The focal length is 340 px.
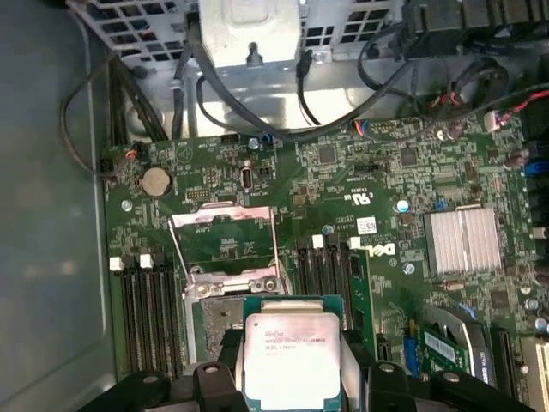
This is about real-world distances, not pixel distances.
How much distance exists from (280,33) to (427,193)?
15.0 cm

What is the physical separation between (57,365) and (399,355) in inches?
8.32

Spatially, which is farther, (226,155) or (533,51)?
(226,155)

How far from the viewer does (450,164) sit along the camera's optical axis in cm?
24.2

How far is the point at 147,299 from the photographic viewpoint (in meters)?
0.238

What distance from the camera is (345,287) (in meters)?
0.233

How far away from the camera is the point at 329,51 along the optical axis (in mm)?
261

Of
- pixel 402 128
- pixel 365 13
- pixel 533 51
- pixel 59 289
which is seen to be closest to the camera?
pixel 533 51

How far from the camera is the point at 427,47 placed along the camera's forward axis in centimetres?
18.8

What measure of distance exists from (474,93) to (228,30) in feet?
0.637

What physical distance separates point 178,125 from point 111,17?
0.082 m

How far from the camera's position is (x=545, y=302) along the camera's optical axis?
0.772ft

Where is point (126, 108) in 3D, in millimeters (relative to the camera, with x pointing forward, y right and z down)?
(263, -113, -79)

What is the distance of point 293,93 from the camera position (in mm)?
260

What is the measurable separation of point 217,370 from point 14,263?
0.119 meters

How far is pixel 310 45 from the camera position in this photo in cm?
25.3

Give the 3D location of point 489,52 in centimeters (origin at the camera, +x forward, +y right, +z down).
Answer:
(17.9, 11.5, -8.3)

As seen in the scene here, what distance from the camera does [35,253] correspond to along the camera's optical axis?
173mm

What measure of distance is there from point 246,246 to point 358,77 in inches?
6.10

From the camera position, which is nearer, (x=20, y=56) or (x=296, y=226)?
(x=20, y=56)

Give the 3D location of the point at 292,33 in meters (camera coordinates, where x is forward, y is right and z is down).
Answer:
(0.165, 0.010, -0.086)

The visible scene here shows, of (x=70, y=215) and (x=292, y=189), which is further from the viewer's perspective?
(x=292, y=189)

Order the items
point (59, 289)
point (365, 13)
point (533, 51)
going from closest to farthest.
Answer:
point (533, 51), point (59, 289), point (365, 13)
